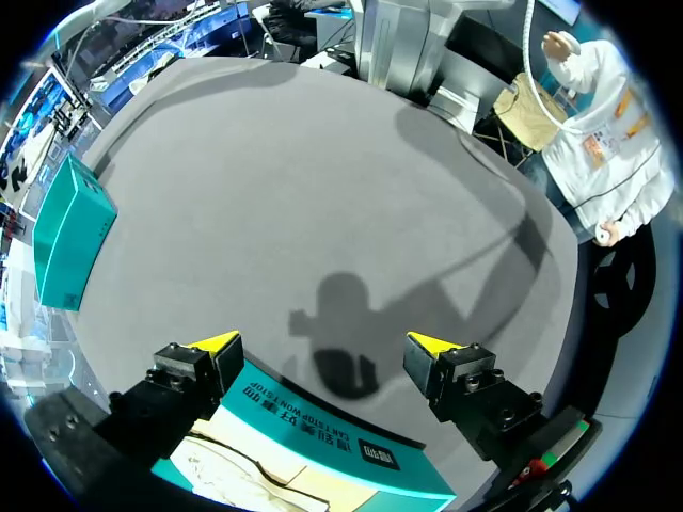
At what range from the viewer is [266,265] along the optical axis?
0.321 meters

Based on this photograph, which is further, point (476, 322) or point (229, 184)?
point (229, 184)

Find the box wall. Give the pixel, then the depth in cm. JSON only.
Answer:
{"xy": [319, 433], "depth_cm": 19.1}

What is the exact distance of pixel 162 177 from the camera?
36.1 centimetres

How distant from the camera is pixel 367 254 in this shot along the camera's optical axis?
32.8 centimetres

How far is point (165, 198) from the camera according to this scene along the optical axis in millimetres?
348

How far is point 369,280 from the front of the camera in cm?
31.9

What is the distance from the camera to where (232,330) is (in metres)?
0.295

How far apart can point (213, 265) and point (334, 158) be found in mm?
269

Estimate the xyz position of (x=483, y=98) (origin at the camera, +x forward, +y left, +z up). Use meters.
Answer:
(0.729, -0.742, 0.779)

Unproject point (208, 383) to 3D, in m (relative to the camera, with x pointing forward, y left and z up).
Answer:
(0.067, 0.049, -0.049)

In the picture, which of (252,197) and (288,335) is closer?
(288,335)

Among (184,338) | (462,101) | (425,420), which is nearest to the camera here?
(425,420)

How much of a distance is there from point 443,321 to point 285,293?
23.9cm

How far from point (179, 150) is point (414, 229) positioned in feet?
1.684

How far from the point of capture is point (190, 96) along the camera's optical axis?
43.7 centimetres

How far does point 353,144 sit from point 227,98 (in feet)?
1.193

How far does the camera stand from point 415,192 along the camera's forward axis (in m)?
0.357
